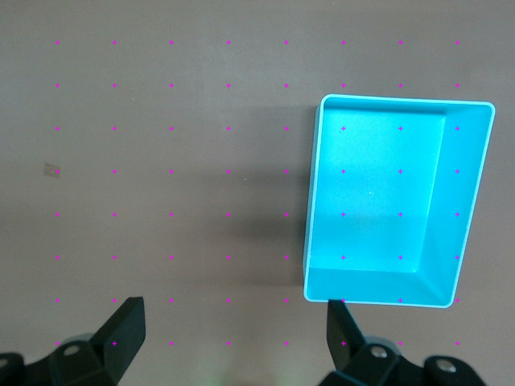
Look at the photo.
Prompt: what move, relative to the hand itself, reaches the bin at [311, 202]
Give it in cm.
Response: 9.4 cm right / 1.0 cm up / 32.6 cm forward.

